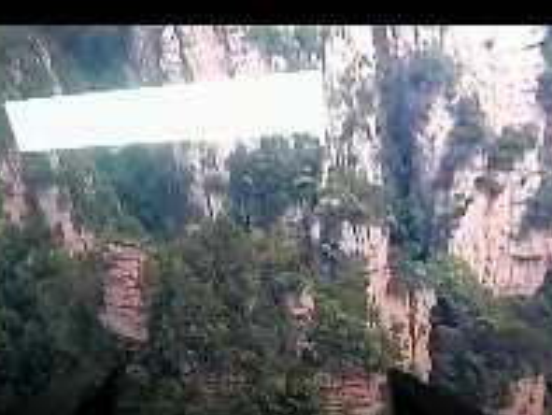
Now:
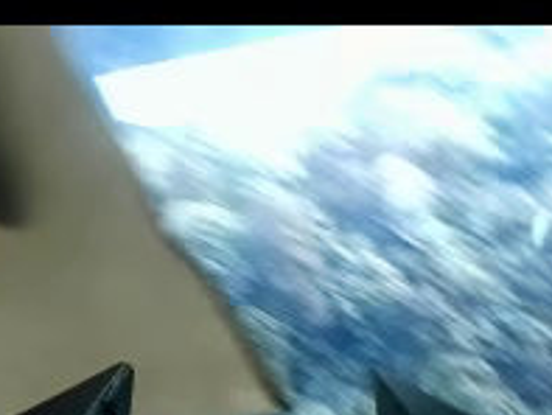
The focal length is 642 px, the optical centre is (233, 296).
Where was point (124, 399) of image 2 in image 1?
on the gripper
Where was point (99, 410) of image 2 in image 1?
on the gripper
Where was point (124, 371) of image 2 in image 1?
on the gripper
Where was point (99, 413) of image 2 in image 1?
on the gripper
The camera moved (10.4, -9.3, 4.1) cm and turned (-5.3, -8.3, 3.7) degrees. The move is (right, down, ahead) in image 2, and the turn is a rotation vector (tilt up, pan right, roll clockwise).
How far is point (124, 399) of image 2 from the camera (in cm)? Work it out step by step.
In image 1: it moves with the camera, so can't triangulate
Estimated depth ≈ 15.6 cm
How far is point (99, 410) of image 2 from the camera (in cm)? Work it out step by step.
In image 1: it moves with the camera, so can't triangulate
Estimated depth ≈ 13.5 cm
